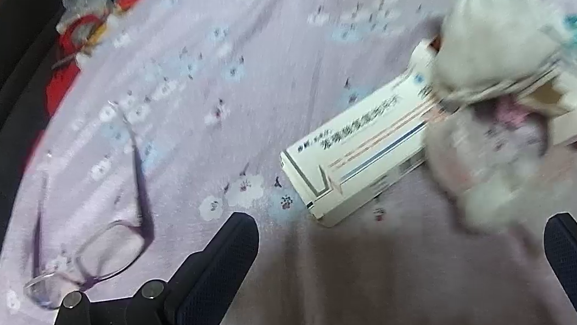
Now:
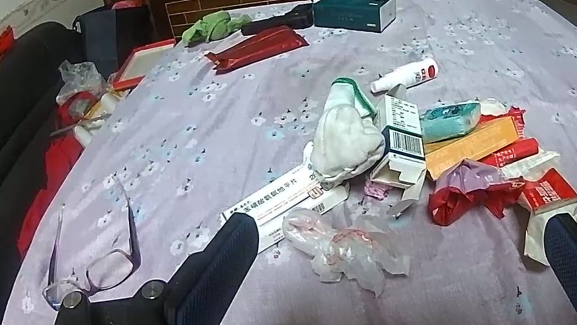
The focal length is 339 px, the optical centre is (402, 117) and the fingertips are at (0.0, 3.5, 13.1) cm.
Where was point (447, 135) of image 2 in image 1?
out of view
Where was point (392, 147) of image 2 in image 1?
[558, 56]
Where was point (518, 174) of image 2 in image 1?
out of view
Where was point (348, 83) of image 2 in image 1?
out of view
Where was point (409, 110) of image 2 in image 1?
[554, 12]
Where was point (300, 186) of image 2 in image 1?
[408, 107]
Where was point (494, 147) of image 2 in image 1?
out of view
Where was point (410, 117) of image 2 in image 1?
[559, 20]
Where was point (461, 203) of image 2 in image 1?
out of view
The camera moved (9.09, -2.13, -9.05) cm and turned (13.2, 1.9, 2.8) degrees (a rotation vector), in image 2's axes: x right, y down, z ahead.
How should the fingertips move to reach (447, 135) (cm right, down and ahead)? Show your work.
Match in image 1: out of view, so can't triangulate
Estimated depth ~ 31.6 cm
Right of the camera = (x - centre x) * depth / focal length = (447 - 402) * 31.6 / 339 = 4.2 cm
Down from the camera = (y - centre y) * depth / focal length = (135 - 117) * 31.6 / 339 = 1.7 cm
Offset = (right, down, depth) - fingertips = (4.2, 1.7, 31.6) - (0.0, 3.5, 13.1) = (4.2, -1.8, 18.5) cm
Is that point where the fingertips would close? no
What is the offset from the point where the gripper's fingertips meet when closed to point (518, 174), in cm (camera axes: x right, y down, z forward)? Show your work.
Match in image 1: out of view, so can't triangulate
Estimated depth ~ 29.8 cm
Right of the camera ~ 10.8 cm
Down from the camera ~ 5.3 cm
Offset = (right, down, depth) - fingertips = (10.8, 5.3, 29.8) - (0.0, 3.5, 13.1) = (10.8, 1.8, 16.7) cm
Is that point where the fingertips would close? no
